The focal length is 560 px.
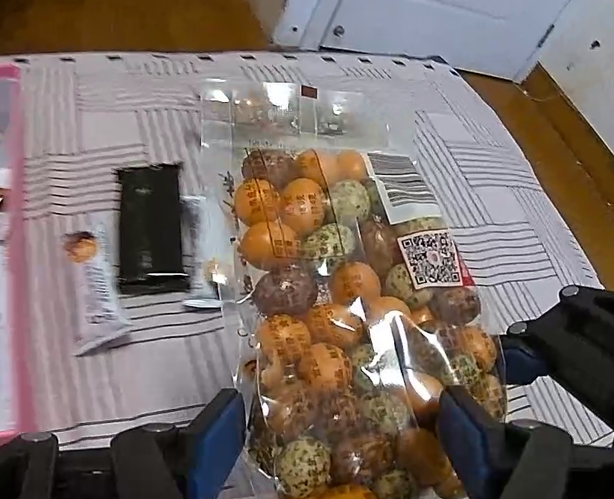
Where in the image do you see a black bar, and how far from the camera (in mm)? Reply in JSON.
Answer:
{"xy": [151, 226], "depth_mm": 430}

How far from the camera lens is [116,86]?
0.545 metres

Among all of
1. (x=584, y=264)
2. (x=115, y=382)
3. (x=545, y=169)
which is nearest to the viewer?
(x=115, y=382)

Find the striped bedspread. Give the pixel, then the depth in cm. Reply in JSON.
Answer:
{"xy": [124, 111], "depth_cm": 52.1}

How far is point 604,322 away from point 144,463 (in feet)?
0.506

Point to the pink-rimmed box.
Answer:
(19, 260)

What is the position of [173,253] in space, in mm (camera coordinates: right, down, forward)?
(-103, 3, 420)

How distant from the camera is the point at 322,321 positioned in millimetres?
162

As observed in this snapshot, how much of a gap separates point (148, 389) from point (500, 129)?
1.999 ft

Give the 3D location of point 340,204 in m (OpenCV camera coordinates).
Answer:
(0.011, -0.015, 0.184)

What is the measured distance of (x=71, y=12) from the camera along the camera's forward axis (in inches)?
52.80

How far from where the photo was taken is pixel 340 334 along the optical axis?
160mm

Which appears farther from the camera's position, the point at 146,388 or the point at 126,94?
the point at 126,94

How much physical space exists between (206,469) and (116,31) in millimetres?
1482

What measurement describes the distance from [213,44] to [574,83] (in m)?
1.244

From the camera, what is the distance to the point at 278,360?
0.153 m

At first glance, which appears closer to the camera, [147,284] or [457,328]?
[457,328]

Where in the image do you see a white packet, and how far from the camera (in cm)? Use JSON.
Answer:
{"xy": [97, 290], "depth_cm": 36.8}

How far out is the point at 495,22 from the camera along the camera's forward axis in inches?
65.46

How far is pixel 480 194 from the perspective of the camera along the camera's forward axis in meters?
0.606

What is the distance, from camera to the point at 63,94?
51.5cm
